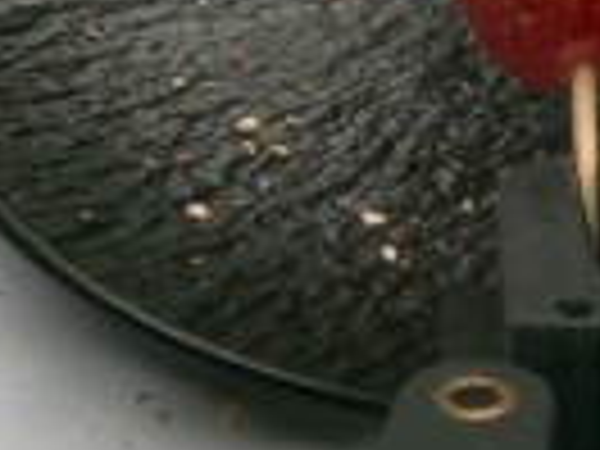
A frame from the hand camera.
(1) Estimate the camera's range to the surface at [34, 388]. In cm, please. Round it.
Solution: 17cm
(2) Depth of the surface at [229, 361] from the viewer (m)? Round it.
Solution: 0.15m
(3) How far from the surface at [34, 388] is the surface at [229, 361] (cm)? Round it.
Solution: 4cm
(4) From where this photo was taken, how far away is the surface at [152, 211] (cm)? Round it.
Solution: 18cm
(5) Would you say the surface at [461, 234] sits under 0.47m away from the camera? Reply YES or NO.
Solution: YES
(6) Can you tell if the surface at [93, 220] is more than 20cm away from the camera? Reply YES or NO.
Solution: NO
